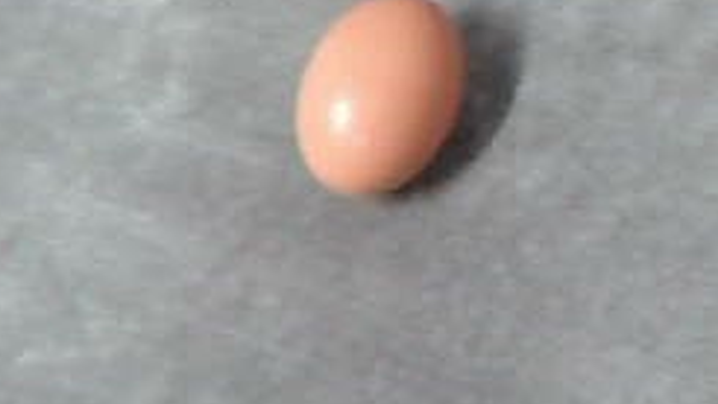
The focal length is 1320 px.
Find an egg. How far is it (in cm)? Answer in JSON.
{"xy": [385, 77], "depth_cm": 34.7}
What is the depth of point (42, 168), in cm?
43.7
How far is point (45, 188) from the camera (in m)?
0.432
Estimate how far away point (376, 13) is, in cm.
35.9
